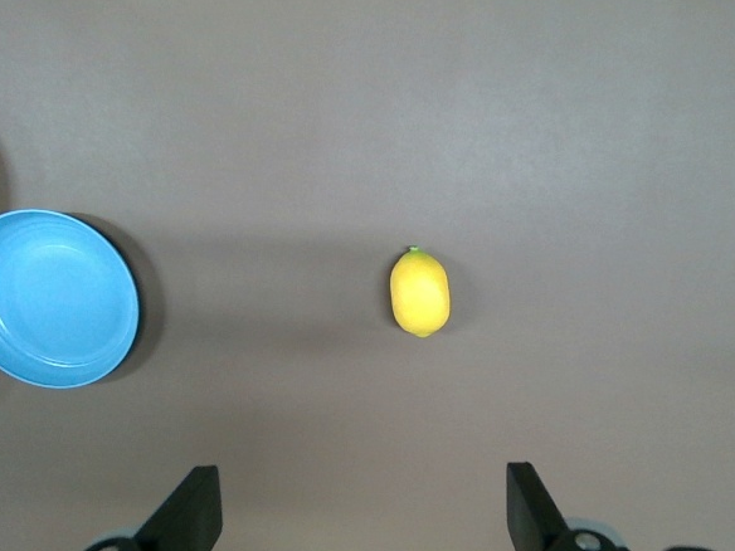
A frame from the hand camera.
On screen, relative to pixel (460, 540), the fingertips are higher.
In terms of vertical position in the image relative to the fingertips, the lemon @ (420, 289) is further up.
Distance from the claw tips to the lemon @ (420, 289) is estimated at 0.31 meters.
